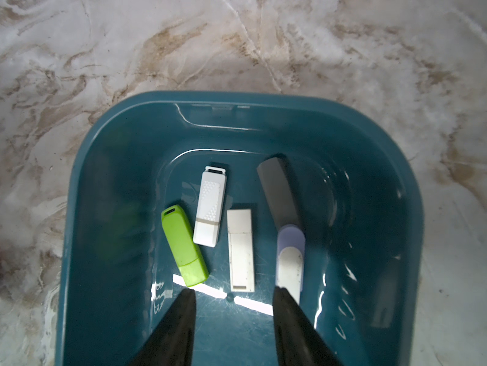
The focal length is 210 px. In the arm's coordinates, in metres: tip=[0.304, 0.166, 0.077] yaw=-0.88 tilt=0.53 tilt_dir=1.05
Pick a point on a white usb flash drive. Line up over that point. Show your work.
White usb flash drive: pixel (212, 189)
Going straight down, the gripper lands at: (251, 260)
Gap right in the picture ≈ -0.029 m
Gap up in the picture ≈ 0.046 m
Picture right, in the arm's axes = (cos(yaw), sin(yaw)) = (cos(-0.88), sin(-0.88)) = (0.637, -0.771)
Picture up, in the arm's axes = (-sin(yaw), cos(yaw)) = (0.771, 0.637)
Move = gap right * picture right + gap up * picture up = -0.029 * (0.637, -0.771) + 0.046 * (0.771, 0.637) = (0.017, 0.052) m
New position = tip + move = (0.304, 0.166) + (0.017, 0.052) = (0.321, 0.218) m
Distance to move = sqrt(0.017^2 + 0.052^2) = 0.055 m
Lined up to begin with (within 0.02 m)? 0.055 >= 0.02, so no
